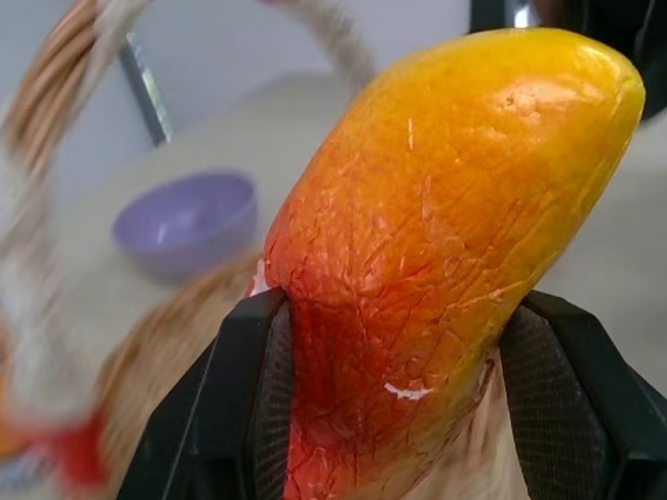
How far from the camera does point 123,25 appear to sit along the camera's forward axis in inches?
5.73

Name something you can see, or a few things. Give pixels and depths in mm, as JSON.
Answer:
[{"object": "mango", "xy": [435, 257], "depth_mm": 84}]

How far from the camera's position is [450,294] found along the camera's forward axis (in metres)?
0.084

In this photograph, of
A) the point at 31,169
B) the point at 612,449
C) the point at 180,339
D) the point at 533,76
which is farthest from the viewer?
the point at 180,339

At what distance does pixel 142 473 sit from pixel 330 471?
5.1 centimetres

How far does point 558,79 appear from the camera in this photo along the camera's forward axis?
8.1 centimetres

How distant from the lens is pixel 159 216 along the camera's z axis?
50.9cm

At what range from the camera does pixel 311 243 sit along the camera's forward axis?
3.77 inches

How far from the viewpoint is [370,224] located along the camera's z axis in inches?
3.50

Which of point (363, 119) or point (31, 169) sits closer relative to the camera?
point (363, 119)

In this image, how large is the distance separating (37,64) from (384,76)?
0.305 feet

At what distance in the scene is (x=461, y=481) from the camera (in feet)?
0.549

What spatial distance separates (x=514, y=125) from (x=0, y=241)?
0.122 metres

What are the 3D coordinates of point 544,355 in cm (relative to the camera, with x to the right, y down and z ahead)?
(3.0, 1.5, 7.7)

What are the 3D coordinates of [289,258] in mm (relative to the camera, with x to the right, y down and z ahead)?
(-8, 2, 99)

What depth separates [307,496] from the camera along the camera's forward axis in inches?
4.38

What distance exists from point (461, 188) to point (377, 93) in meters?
0.026

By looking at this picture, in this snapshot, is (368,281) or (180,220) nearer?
(368,281)
